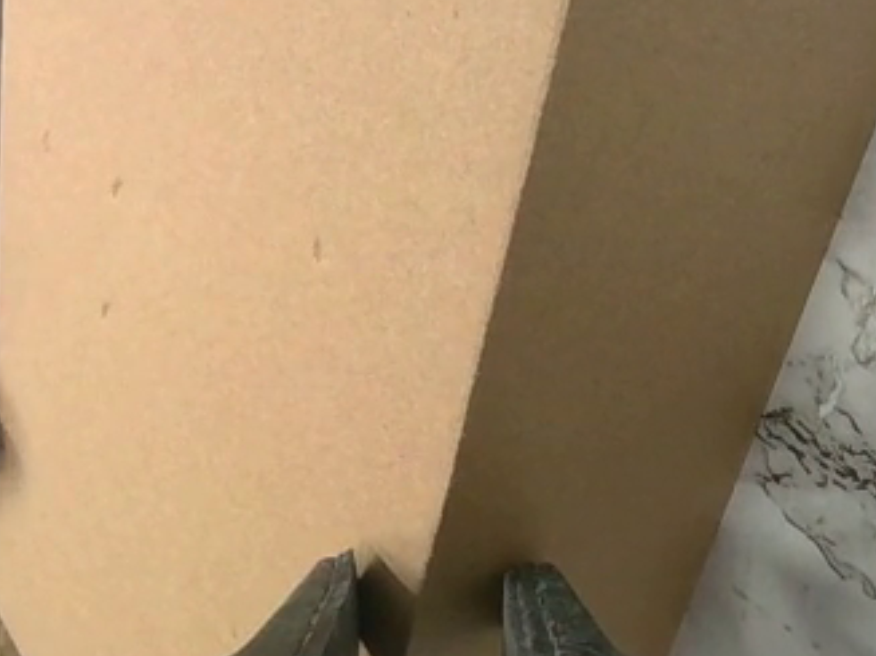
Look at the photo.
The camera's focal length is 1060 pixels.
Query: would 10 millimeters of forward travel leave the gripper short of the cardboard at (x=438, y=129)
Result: yep
